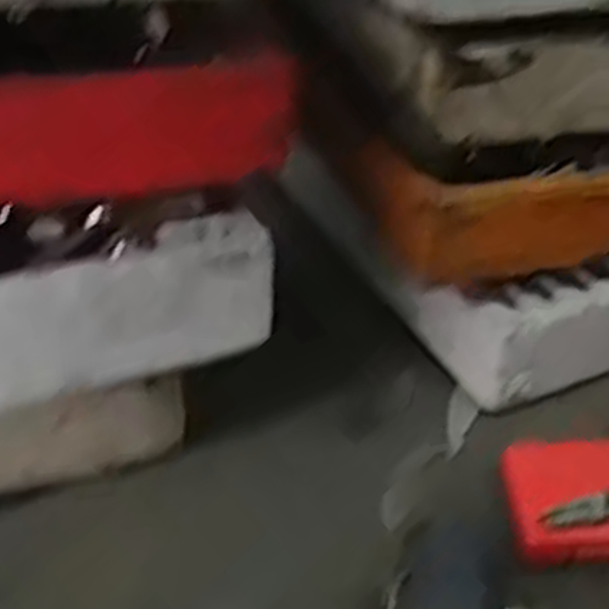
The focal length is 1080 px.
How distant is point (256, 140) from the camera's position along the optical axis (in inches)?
28.29

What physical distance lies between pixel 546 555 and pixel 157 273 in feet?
1.087

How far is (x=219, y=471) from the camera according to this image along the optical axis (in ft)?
2.637

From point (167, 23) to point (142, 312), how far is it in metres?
0.188

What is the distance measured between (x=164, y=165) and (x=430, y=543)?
11.55 inches

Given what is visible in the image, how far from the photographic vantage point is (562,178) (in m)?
0.822

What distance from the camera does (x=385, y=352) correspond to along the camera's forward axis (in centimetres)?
98.0

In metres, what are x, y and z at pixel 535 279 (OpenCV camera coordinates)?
(0.194, -0.021, 0.891)

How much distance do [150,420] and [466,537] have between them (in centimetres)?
24.6

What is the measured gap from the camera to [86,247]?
69.8cm

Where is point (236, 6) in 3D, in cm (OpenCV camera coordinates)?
(-4.3, -19.3, 70.9)

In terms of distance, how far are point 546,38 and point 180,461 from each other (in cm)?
40.4

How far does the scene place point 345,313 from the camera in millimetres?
1011

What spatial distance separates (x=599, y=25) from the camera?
748 millimetres

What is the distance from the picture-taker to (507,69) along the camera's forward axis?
0.740 meters

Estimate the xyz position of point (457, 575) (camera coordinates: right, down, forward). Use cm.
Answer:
(9.9, 17.5, 69.1)

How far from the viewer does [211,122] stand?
0.699 meters
